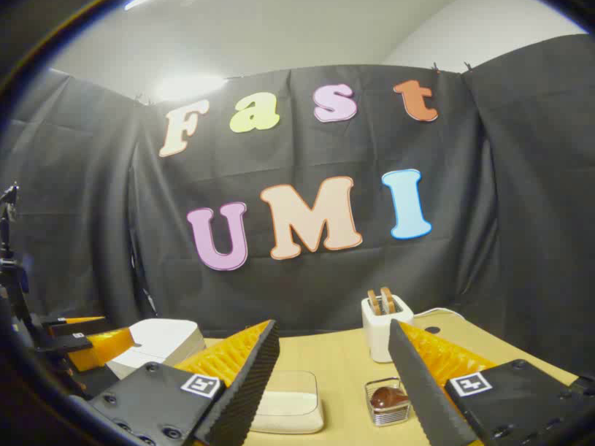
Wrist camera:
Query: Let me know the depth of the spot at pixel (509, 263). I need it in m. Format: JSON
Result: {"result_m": 0.641}
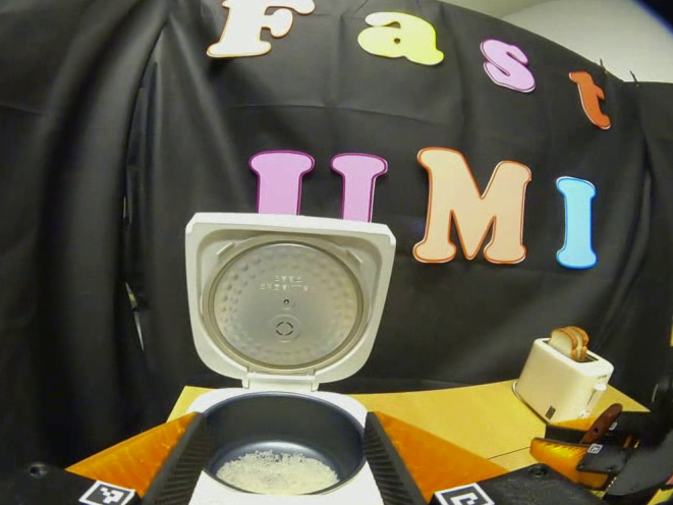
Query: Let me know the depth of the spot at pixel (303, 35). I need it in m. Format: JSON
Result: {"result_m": 0.678}
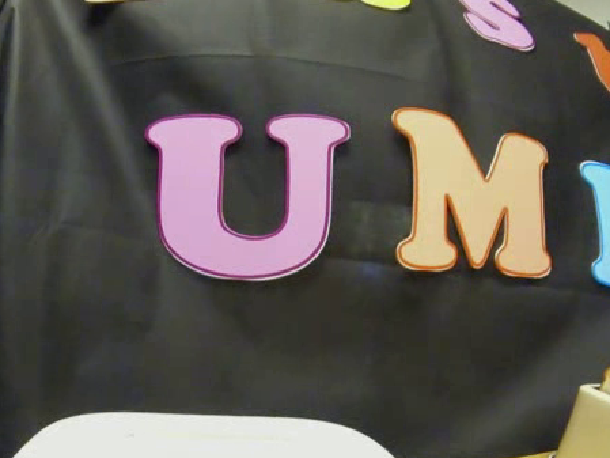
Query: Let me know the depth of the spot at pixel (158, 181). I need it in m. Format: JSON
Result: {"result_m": 0.658}
